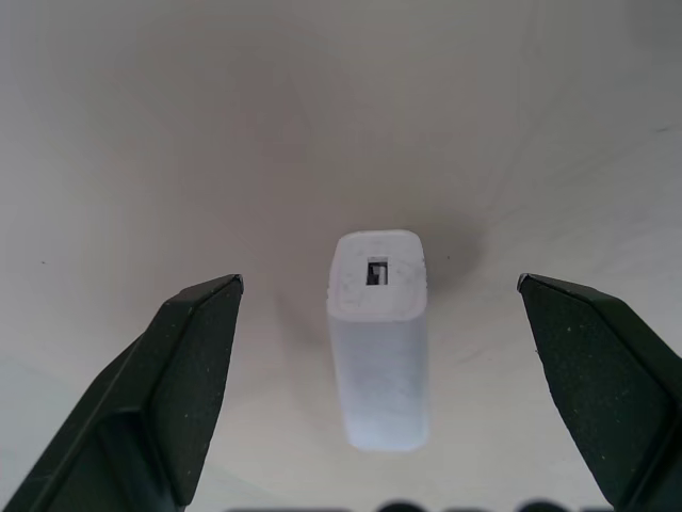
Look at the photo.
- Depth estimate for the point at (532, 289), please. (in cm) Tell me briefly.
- Somewhere near 9.5 centimetres.
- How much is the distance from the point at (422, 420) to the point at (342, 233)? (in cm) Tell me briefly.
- Roughly 5.0 centimetres.
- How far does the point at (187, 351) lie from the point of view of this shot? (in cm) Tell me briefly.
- Roughly 6.9 centimetres from the viewpoint.
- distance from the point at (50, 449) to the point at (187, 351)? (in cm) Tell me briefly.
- 2.2 centimetres
